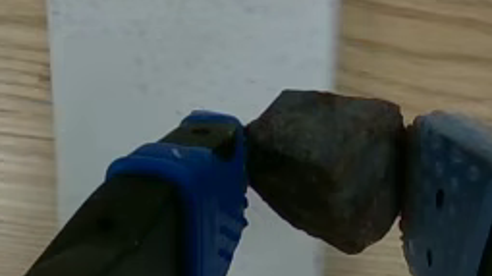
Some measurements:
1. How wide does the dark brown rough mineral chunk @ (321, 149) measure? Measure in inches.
About 1.1 in.
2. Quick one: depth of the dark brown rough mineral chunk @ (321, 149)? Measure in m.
About 0.131 m.
